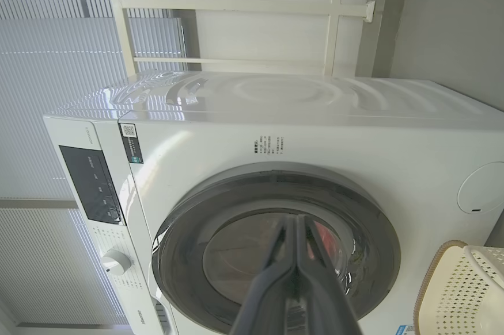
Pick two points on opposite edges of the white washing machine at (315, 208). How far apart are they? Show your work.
Physical size ≈ 74.9 cm
Edges: (80, 208), (503, 208)
Size in pixels = 503 - 80 = 423 px
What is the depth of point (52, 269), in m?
1.470
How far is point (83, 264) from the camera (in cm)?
146.6
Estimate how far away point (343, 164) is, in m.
0.428
